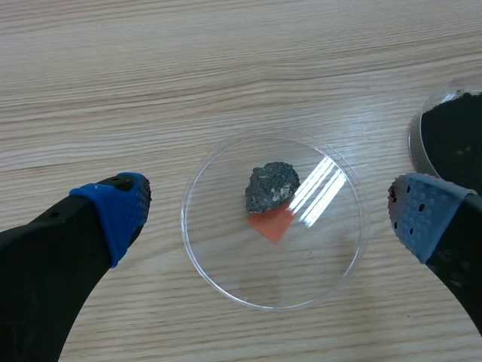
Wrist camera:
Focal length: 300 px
Q: If a robot planned a grasp for the rough dark grey mineral assuming it was the size of the petri dish at 294,273, would it underestimate or overestimate the object's width?
A: overestimate
Q: Is the arm less likely to bump nearby things while moving the rough dark grey mineral than while moving the petri dish at 294,273?
A: yes
